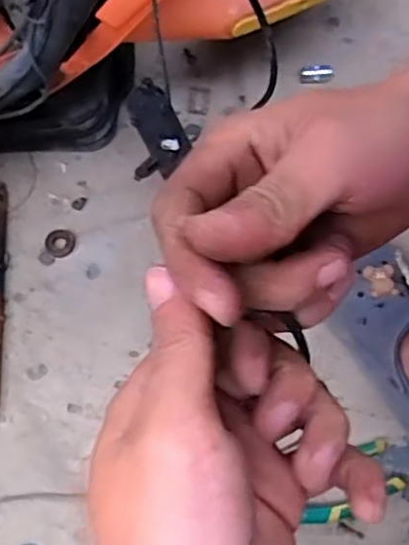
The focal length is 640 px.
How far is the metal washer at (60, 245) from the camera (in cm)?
74.7
